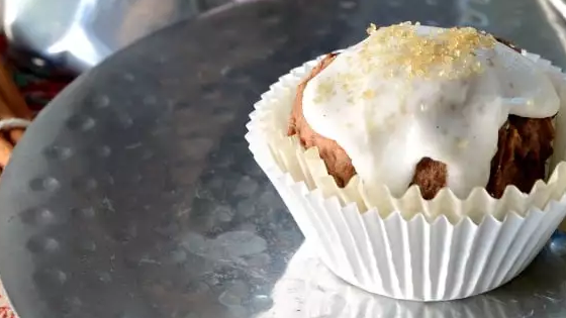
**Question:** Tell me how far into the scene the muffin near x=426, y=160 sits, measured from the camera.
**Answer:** 9.5 inches

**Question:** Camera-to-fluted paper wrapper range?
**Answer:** 9.4 inches

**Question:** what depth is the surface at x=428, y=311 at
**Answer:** 10.0 inches

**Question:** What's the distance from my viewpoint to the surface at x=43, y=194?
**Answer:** 10.6 inches

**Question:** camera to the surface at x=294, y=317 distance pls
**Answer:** 9.8 inches

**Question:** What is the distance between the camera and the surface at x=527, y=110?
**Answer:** 9.8 inches

